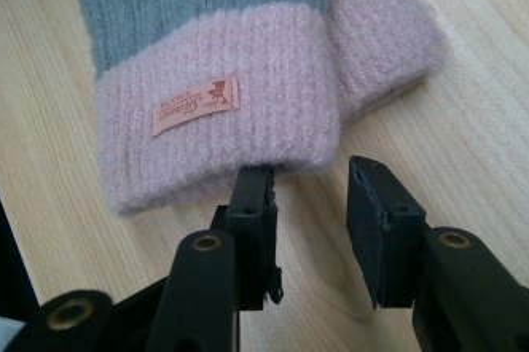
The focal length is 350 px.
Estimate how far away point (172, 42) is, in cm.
12.1
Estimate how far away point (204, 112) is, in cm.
11.0
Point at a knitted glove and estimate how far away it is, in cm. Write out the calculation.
Pixel: (219, 29)
Edges: (96, 92), (337, 81)
Size in pixels = √((337 − 96)² + (92 − 81)²) = 241 px
Physical size ≈ 8.8 cm
Depth = focal length × physical size ÷ size in pixels = 350 × 8.8 ÷ 241 = 12.8 cm
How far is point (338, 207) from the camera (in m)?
0.121
